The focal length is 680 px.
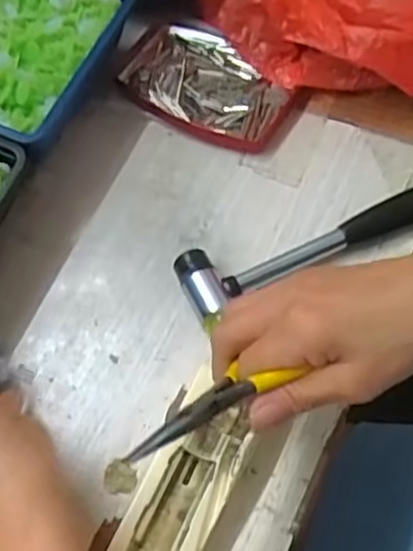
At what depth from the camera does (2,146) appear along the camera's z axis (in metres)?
0.42

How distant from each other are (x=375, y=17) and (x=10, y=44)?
239 mm

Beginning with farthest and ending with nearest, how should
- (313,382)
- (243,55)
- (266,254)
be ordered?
(243,55) → (266,254) → (313,382)

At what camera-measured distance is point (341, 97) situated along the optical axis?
0.48 meters

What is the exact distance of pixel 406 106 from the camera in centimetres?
46.9

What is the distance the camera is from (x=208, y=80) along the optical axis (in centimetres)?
50.2

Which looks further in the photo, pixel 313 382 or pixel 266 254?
pixel 266 254

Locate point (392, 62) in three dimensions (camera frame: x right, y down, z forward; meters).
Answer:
(0.117, -0.131, 0.441)

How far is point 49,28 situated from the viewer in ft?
1.58

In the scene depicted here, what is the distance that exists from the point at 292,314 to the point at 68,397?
0.552 feet

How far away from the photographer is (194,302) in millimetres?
405

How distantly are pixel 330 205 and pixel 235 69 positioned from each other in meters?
0.13

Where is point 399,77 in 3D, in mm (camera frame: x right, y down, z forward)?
(124, -125, 449)

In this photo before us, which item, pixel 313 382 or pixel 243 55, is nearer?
pixel 313 382

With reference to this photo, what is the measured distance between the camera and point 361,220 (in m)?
0.43

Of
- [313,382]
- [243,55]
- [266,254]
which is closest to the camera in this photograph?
[313,382]

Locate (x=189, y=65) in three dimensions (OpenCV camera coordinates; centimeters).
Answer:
(-1.2, -15.0, 51.2)

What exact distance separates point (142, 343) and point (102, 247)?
0.08 metres

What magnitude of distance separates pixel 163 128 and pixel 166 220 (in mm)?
72

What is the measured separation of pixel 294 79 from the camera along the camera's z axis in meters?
0.48

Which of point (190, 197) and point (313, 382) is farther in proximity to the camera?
point (190, 197)

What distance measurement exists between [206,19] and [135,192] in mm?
141

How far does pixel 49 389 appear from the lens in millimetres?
403
